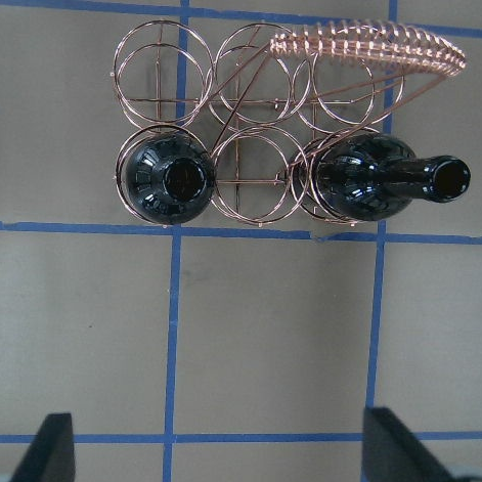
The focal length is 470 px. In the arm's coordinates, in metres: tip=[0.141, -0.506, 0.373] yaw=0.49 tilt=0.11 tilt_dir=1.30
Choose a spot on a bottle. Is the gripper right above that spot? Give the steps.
Bottle: at (368, 176)
Where the gripper would land: (167, 292)
Error right in the image: about 0.146 m
Error up in the image: about 0.107 m
Image right, in the arm's axes = (cos(yaw), sin(yaw)) = (cos(0.49), sin(0.49)) = (0.882, 0.471)
Image up, in the arm's axes = (-sin(yaw), cos(yaw)) = (-0.471, 0.882)
Move = error right * image right + error up * image up = 0.146 * (0.882, 0.471) + 0.107 * (-0.471, 0.882) = (0.078, 0.163) m
New position = tip + move = (0.141, -0.506) + (0.078, 0.163) = (0.219, -0.343) m
Length of the move = sqrt(0.078^2 + 0.163^2) = 0.181 m
Lined up (within 0.02 m)? 0.181 >= 0.02, so no
